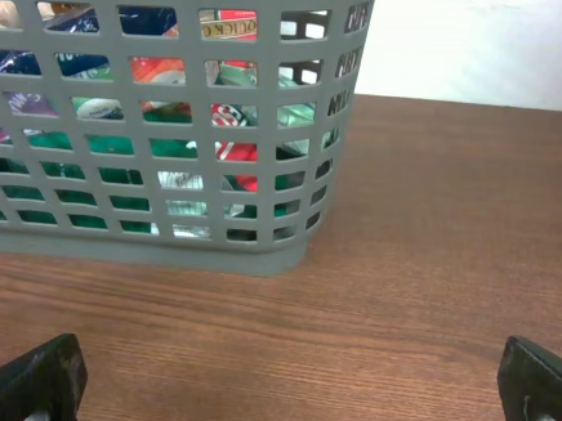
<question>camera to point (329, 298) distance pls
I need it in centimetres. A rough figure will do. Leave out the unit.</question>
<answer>31</answer>
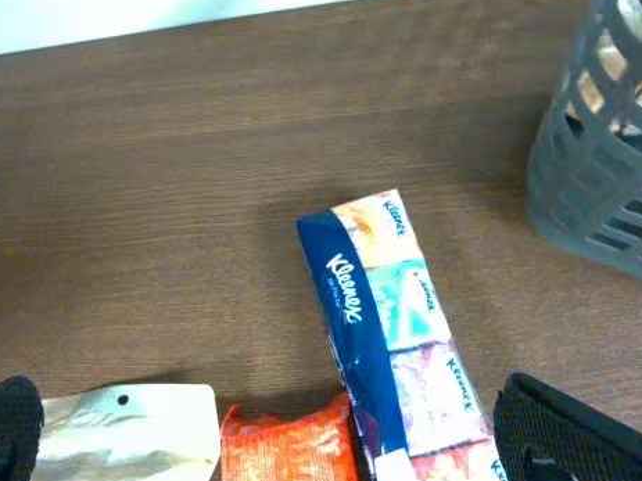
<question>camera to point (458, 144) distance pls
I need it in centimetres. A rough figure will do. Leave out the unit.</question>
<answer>39</answer>
